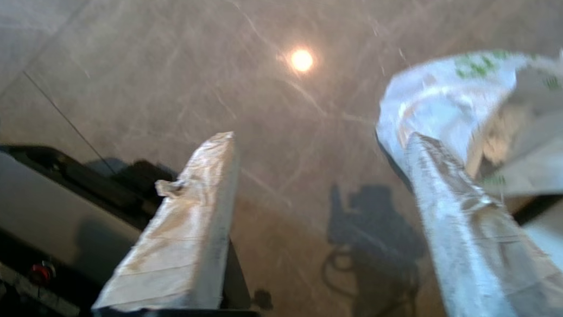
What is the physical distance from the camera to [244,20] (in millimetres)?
652

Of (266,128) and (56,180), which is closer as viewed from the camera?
(56,180)

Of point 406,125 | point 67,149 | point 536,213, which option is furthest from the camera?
point 67,149

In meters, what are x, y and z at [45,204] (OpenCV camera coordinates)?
(-0.297, 0.059, 0.445)

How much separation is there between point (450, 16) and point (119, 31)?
24.26 inches

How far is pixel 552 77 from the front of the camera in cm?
37.2

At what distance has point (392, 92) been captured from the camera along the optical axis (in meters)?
0.563

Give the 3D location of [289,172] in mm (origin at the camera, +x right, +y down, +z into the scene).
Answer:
(14, 28, 672)

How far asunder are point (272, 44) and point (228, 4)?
4.37 inches

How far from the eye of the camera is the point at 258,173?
680 mm

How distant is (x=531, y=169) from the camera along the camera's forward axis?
0.426 m

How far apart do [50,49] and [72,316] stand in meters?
0.514

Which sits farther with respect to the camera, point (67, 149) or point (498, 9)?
point (67, 149)

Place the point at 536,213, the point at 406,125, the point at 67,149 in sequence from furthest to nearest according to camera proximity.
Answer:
the point at 67,149 → the point at 536,213 → the point at 406,125

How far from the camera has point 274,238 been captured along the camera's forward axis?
693 millimetres

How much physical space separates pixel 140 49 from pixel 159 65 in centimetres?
4.8

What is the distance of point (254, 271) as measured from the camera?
706 millimetres

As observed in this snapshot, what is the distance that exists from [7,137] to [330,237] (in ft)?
2.295

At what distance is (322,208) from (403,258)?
18.7 centimetres

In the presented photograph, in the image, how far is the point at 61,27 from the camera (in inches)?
27.33

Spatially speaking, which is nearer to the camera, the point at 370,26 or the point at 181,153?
the point at 370,26

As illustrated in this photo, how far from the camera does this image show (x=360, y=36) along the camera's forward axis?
0.632 metres

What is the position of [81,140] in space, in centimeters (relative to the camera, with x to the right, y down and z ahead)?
(-40.7, -3.6, 72.0)
